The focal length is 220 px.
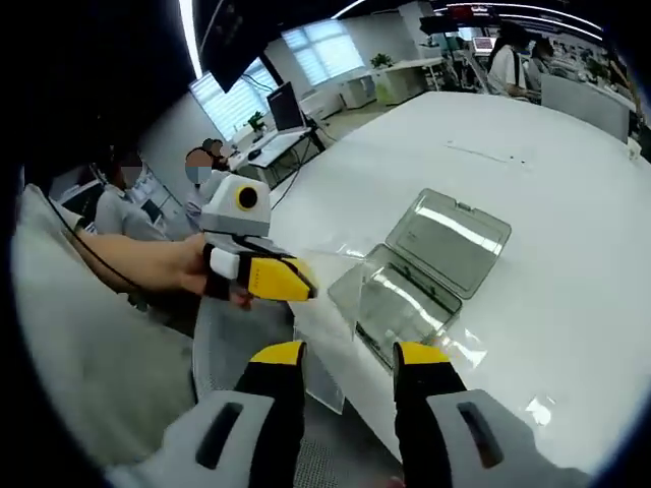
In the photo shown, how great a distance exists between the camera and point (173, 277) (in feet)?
0.689

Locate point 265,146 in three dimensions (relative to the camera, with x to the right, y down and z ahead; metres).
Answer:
(-0.415, -0.547, 1.016)

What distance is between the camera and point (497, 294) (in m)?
0.242

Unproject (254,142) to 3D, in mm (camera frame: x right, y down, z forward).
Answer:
(-1065, -1276, 2222)

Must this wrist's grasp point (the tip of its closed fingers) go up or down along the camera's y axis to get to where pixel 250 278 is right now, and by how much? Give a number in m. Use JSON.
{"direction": "up", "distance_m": 0.034}

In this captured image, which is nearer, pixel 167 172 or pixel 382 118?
pixel 382 118

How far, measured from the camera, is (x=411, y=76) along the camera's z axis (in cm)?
293.2

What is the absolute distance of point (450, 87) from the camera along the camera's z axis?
106.82 inches

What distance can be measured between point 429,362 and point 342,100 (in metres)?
5.044

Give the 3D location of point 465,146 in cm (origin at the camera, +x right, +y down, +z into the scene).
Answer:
(34.3, -28.3, 48.0)

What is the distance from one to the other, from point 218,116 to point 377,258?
424.8 cm

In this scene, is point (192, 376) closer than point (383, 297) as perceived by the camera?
Yes

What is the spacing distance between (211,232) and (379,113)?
3700 mm

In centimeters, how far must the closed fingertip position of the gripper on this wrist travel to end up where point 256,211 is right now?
16.8

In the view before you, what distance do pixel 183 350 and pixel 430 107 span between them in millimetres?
1158

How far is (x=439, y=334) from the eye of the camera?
243mm

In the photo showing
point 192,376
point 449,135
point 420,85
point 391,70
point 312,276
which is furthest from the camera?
point 420,85

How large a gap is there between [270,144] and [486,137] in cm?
99.3

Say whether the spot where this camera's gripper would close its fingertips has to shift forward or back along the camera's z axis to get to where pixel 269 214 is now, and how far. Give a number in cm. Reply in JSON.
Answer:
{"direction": "forward", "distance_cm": 10.6}

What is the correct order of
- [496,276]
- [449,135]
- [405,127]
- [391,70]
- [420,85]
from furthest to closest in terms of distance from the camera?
[420,85], [391,70], [405,127], [449,135], [496,276]

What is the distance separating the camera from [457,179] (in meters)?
0.417

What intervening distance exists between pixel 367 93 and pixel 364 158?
167.81 inches

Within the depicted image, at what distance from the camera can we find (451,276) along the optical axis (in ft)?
0.850

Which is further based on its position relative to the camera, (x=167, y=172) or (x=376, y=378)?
(x=167, y=172)

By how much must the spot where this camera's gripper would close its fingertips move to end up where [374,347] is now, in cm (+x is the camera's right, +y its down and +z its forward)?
(3.0, 7.3, 12.8)

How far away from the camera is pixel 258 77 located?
2.884 metres

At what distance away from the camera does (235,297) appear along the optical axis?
19.3 centimetres
